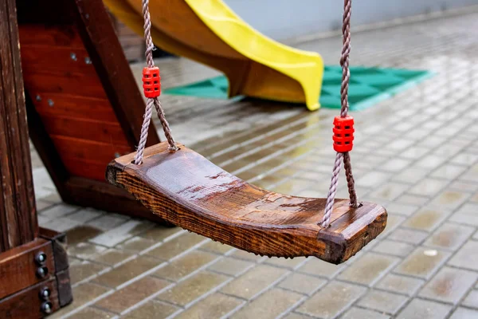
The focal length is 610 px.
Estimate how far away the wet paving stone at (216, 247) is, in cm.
339.5
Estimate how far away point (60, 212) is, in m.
4.027
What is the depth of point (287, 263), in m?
3.205
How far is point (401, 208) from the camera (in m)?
3.801
